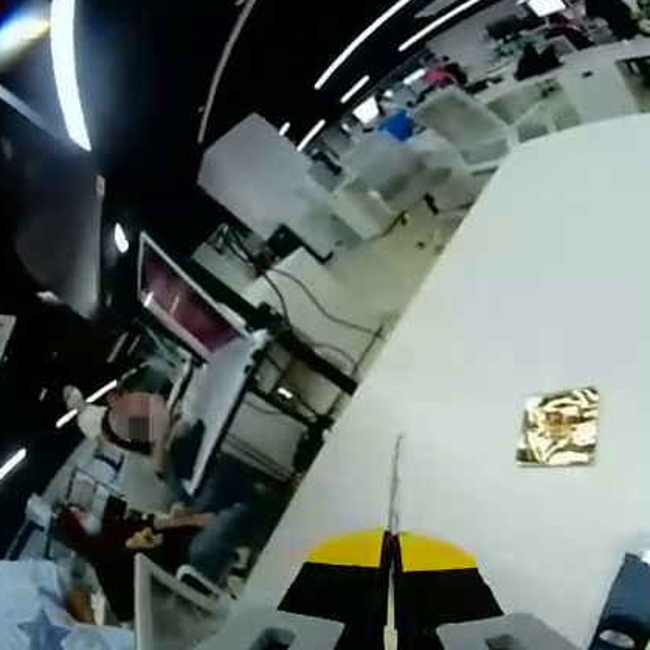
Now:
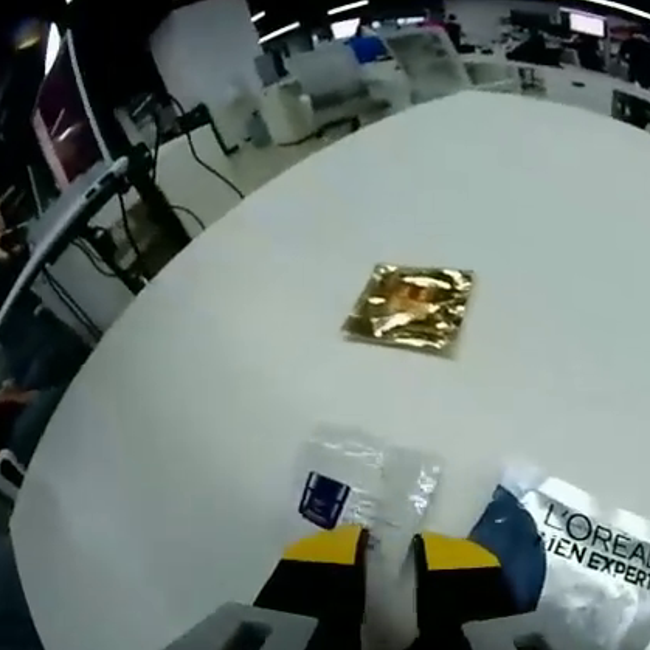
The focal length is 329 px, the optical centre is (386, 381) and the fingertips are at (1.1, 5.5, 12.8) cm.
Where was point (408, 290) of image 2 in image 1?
[555, 417]
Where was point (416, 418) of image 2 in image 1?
[577, 518]
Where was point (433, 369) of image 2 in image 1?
[585, 478]
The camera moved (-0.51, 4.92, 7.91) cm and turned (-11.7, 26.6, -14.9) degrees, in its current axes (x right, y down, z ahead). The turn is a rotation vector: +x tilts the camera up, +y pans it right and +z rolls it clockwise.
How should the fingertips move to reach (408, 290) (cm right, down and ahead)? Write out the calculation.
In image 1: (555, 417)
Lens distortion: too large to triangulate
Depth ≈ 19.3 cm
Right of the camera ≈ 1.4 cm
Down from the camera ≈ -5.5 cm
From the fingertips = (right, down, depth) − fingertips = (1.4, -5.5, 19.3) − (1.1, 5.5, 12.8) = (0.3, -11.0, 6.5) cm
Between the fingers? no
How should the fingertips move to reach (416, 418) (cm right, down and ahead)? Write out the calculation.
In image 1: (577, 518)
Lens distortion: too large to triangulate
Depth ≈ 15.2 cm
Right of the camera = (x − centre x) × depth ÷ focal length = (416 − 386) × 15.2 ÷ 329 = 1.4 cm
Down from the camera = (y − centre y) × depth ÷ focal length = (418 − 381) × 15.2 ÷ 329 = 1.7 cm
From the fingertips = (right, down, depth) − fingertips = (1.4, 1.7, 15.2) − (1.1, 5.5, 12.8) = (0.3, -3.8, 2.4) cm
Between the fingers? no
